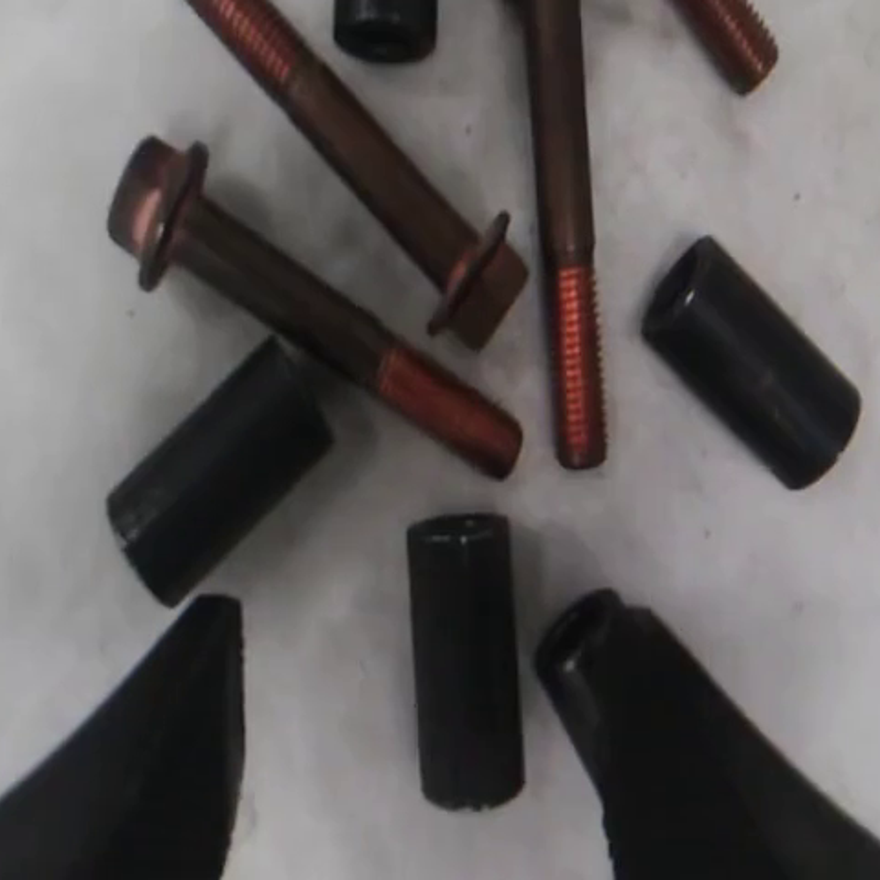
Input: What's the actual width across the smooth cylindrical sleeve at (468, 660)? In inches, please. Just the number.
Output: 0.6
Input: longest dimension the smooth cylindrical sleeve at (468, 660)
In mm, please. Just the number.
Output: 43
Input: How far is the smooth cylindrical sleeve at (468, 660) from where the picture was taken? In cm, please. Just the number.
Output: 13.3
